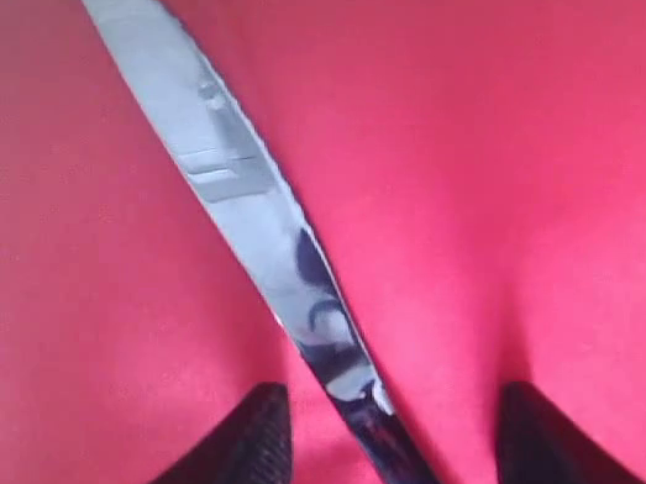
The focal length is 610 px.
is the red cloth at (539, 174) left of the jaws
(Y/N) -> N.
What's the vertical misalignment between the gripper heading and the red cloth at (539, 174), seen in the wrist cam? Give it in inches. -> Up 1.9 inches.
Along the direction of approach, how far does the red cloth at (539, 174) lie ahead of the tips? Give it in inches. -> 0.5 inches.
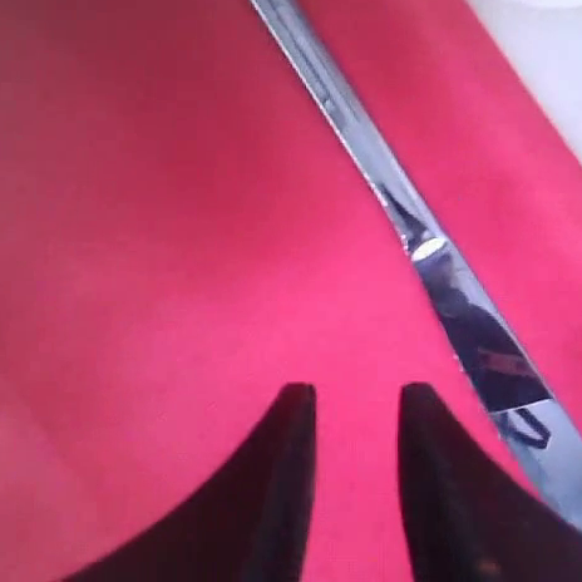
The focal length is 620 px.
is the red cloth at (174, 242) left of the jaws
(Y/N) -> Y.
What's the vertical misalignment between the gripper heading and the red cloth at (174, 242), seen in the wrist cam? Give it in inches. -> Up 0.8 inches.
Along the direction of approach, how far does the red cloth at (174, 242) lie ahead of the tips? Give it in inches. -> 2.0 inches.
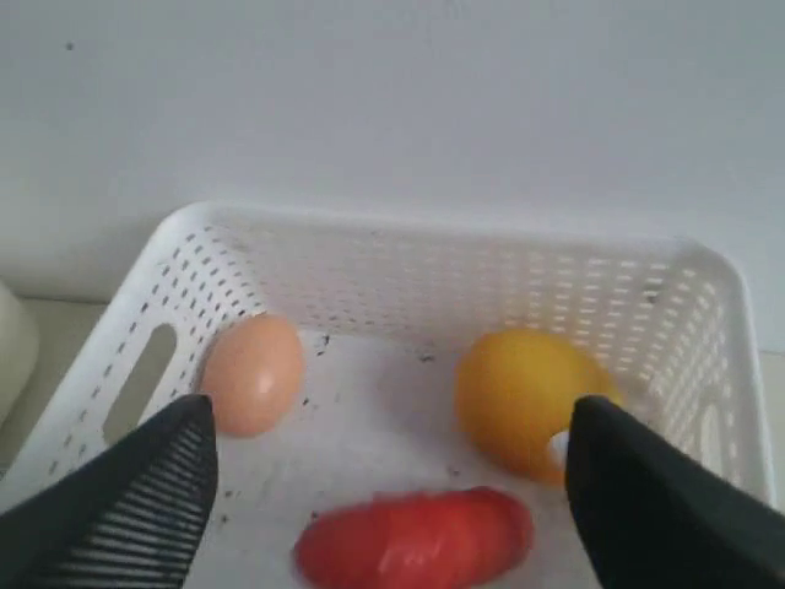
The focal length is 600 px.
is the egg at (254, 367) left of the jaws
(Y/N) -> Y.
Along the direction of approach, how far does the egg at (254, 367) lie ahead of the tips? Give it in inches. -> 5.0 inches.
